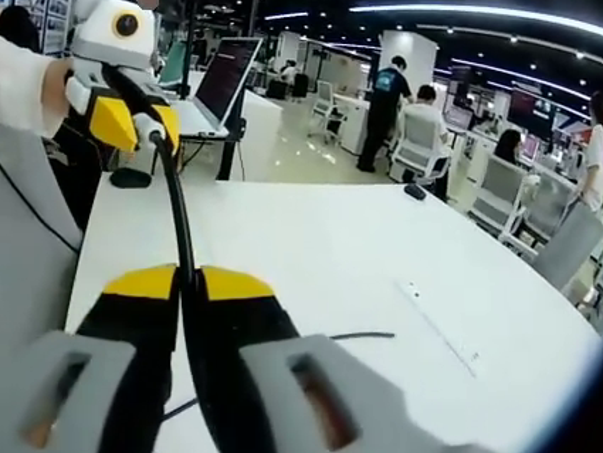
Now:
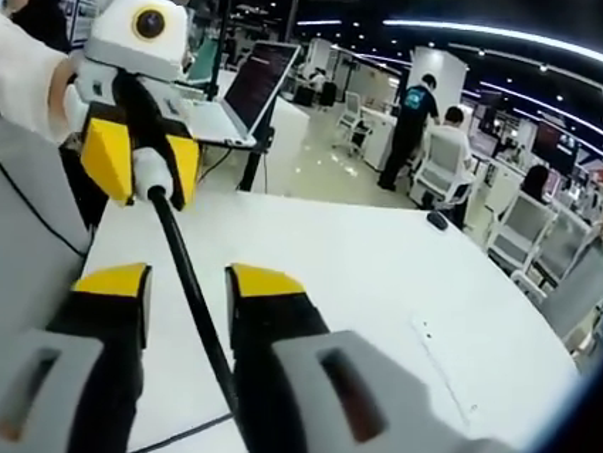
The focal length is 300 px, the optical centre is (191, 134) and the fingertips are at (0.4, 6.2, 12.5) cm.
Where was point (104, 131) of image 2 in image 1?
[108, 104]
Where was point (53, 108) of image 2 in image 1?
[47, 104]
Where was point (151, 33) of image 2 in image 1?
[127, 32]
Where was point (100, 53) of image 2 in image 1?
[86, 51]
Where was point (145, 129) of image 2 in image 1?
[136, 102]
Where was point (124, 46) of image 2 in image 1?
[106, 44]
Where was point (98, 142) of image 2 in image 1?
[106, 111]
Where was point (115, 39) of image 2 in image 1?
[98, 39]
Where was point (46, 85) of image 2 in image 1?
[38, 87]
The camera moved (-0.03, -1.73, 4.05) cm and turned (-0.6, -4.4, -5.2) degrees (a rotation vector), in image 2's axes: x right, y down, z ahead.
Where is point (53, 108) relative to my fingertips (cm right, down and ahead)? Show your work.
In image 1: (47, 104)
Lens distortion: too large to triangulate
Estimated depth: about 27.5 cm
Right of the camera: about -13.7 cm
Down from the camera: about -2.5 cm
Offset = (right, down, depth) - fingertips = (-13.7, -2.5, 27.5) - (0.4, 6.2, 12.5) = (-14.1, -8.7, 15.0) cm
If I closed now, would that point be between the fingertips? no
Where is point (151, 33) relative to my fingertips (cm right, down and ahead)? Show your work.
In image 1: (127, 32)
Lens distortion: small
Without the rotation = (127, 32) rotated by (0.6, 4.4, 5.2) degrees = (160, 25)
Disparity in x = 160 - 151 = 9 px, too small to triangulate
Estimated depth: about 21.6 cm
Right of the camera: about -3.0 cm
Down from the camera: about -7.6 cm
Offset = (right, down, depth) - fingertips = (-3.0, -7.6, 21.6) - (0.4, 6.2, 12.5) = (-3.4, -13.8, 9.1) cm
If I closed now, would that point be between the fingertips? no
